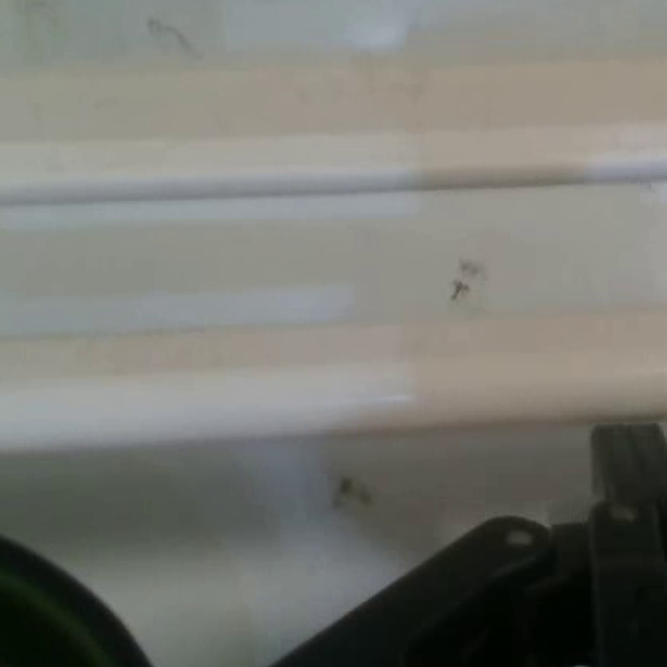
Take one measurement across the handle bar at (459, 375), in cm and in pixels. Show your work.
True size ~ 1.8 cm
Opposite edges: (456, 325), (462, 425)
Apparent size = sqrt((462 - 456)**2 + (425 - 325)**2) = 100 px
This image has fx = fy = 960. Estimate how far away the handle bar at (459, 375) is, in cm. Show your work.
Depth = focal length * true size / apparent size = 960 * 1.8 / 100 = 17.3 cm
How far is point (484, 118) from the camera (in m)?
0.15
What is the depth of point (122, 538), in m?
0.28
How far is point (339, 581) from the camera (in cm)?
27.4
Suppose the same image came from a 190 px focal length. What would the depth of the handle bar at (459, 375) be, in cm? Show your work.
Depth = focal length * true size / apparent size = 190 * 1.8 / 100 = 3.4 cm
